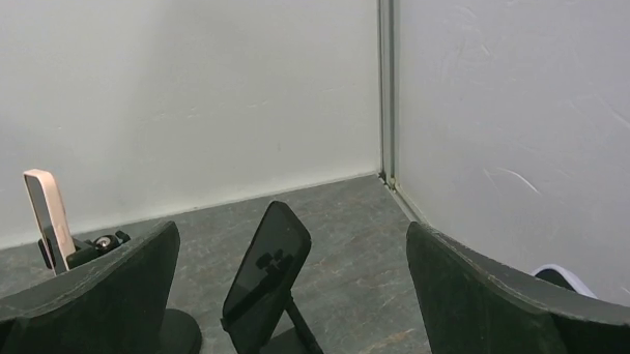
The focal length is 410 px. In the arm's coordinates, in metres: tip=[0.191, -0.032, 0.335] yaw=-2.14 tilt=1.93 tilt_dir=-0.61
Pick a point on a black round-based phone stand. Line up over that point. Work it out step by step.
Black round-based phone stand: at (179, 337)
Spot straight below the gripper: below the picture
Error right in the picture ≈ -0.185 m
Error up in the picture ≈ 0.219 m
Picture right, in the arm's axes = (cos(yaw), sin(yaw)) = (cos(-2.14), sin(-2.14)) = (-0.539, -0.842)
Picture up, in the arm's axes = (-sin(yaw), cos(yaw)) = (0.842, -0.539)
Move = error right × picture right + error up × picture up = -0.185 × (-0.539, -0.842) + 0.219 × (0.842, -0.539) = (0.284, 0.038) m
Goal = tip + move = (0.191, -0.032) + (0.284, 0.038) = (0.475, 0.006) m
Distance to move = √(0.284² + 0.038²) = 0.287 m
Already lined up (within 0.02 m)? 0.287 ≥ 0.02, so no
